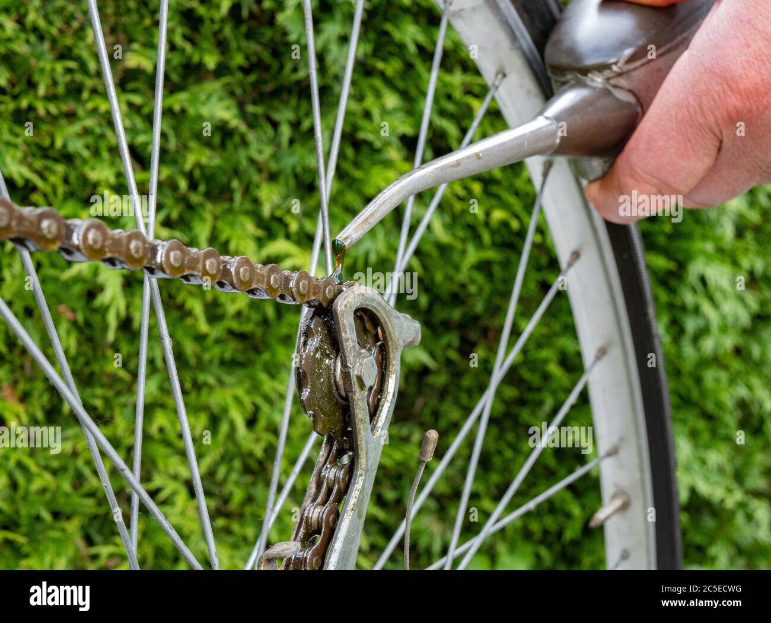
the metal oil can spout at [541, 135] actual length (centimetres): 11
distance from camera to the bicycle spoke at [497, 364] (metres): 0.53
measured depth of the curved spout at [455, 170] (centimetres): 40
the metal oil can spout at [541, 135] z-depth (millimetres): 430
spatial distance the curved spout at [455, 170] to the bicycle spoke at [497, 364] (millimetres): 142
